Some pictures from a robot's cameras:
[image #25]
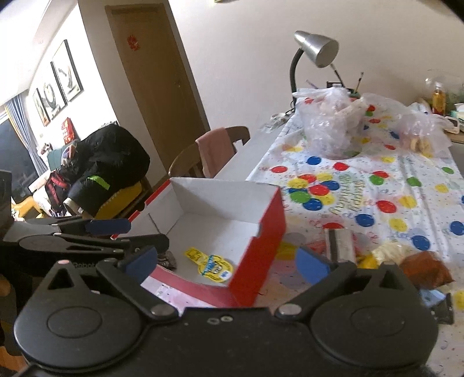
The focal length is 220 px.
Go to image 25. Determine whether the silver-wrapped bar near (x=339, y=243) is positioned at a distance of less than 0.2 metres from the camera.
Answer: no
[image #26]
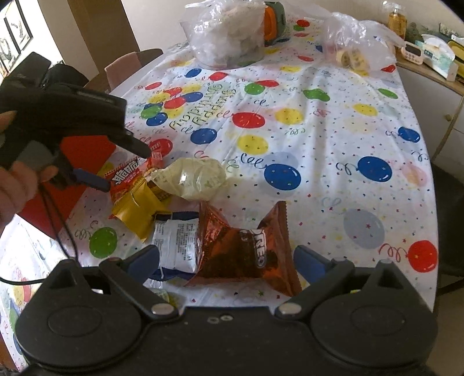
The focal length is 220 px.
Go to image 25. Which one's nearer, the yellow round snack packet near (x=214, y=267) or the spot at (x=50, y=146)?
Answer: Measured from the camera, the closer of the yellow round snack packet near (x=214, y=267) and the spot at (x=50, y=146) is the yellow round snack packet near (x=214, y=267).
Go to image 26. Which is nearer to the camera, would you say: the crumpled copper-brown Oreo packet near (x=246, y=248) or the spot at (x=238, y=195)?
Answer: Out of the crumpled copper-brown Oreo packet near (x=246, y=248) and the spot at (x=238, y=195), closest to the camera is the crumpled copper-brown Oreo packet near (x=246, y=248).
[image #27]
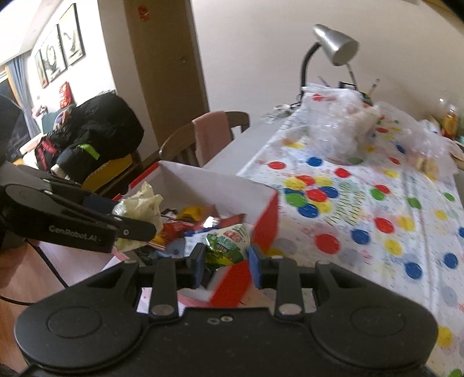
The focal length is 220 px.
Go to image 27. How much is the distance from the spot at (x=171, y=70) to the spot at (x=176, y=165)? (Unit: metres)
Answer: A straight line from the spot at (x=171, y=70) to the spot at (x=176, y=165) would be 2.205 metres long.
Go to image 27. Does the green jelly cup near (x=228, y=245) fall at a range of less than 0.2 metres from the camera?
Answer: yes
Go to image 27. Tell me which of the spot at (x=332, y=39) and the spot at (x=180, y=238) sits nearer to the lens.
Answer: Depth-wise, of the spot at (x=332, y=39) and the spot at (x=180, y=238), the nearer is the spot at (x=180, y=238).
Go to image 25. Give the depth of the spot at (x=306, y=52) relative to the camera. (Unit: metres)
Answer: The distance between the lens and the spot at (x=306, y=52) is 0.631 metres.
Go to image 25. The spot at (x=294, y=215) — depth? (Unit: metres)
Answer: Along the camera's viewing axis, the spot at (x=294, y=215) is 0.448 metres out.
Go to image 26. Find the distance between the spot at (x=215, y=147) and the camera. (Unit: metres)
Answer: From the lens, the spot at (x=215, y=147) is about 0.293 metres away.
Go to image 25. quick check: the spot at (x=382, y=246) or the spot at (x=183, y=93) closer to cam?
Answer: Out of the spot at (x=382, y=246) and the spot at (x=183, y=93), closest to the camera is the spot at (x=382, y=246).
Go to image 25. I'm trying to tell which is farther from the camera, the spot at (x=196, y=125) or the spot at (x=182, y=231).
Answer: Comparing the spot at (x=196, y=125) with the spot at (x=182, y=231), the object at greater depth is the spot at (x=196, y=125).
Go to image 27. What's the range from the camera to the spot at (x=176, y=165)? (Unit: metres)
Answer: Measured from the camera, the spot at (x=176, y=165) is 0.436 metres away.
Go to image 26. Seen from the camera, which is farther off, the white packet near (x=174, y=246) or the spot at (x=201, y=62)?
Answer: Between the white packet near (x=174, y=246) and the spot at (x=201, y=62), the object deeper in the scene is the spot at (x=201, y=62).
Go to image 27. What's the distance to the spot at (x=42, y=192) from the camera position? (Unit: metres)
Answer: Relative to the camera, the spot at (x=42, y=192) sits at a depth of 0.118 metres.
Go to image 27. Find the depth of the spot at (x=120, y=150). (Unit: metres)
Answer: The spot at (x=120, y=150) sits 1.665 metres from the camera.
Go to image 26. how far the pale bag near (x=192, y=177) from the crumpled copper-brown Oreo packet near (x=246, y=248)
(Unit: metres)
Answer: Going straight from the pale bag near (x=192, y=177) to the crumpled copper-brown Oreo packet near (x=246, y=248) covers 0.094 metres.
